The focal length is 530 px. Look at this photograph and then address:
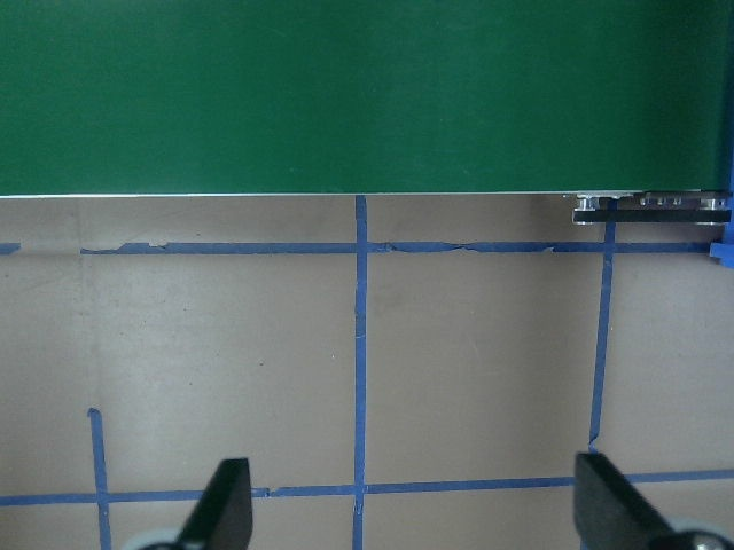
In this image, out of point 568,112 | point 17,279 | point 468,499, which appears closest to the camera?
point 568,112

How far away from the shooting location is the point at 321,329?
503 millimetres

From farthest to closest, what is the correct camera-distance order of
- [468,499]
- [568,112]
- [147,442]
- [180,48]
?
[468,499] > [147,442] > [568,112] > [180,48]

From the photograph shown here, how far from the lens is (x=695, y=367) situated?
0.540 m

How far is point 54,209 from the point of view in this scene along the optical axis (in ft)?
1.529

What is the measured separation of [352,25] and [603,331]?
367 mm

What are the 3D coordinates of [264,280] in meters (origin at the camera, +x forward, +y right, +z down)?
(0.491, -0.097, 0.005)

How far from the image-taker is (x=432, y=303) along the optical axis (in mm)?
507

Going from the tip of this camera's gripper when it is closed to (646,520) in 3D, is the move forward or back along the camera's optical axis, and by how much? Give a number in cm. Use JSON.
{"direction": "back", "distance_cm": 4.9}

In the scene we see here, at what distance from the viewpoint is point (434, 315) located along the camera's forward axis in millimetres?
509

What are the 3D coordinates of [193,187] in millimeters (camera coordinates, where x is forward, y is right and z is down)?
(403, -133, -66)

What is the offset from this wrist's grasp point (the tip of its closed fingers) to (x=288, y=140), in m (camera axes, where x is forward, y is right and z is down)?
(0.245, -0.073, -0.160)

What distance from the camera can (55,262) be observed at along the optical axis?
47.4 cm

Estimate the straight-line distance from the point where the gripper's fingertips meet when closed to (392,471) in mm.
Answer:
395

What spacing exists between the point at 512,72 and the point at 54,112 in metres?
0.343

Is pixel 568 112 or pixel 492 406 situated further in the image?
pixel 492 406

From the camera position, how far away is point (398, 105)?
1.338ft

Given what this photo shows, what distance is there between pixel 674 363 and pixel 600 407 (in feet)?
0.286

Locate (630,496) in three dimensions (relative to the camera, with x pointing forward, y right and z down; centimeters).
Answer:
(11.9, 5.8, 5.0)

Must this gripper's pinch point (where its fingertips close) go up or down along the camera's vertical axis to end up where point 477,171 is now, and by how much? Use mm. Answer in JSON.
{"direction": "up", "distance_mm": 139}

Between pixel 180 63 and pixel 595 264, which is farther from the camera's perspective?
pixel 595 264

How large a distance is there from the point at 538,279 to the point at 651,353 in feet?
0.472

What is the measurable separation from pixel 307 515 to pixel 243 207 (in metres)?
0.308

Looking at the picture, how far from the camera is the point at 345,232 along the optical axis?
49.0 centimetres

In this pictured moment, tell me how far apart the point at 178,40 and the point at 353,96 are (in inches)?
5.27

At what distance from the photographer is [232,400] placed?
19.94 inches

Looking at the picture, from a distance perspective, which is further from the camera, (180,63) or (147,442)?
(147,442)
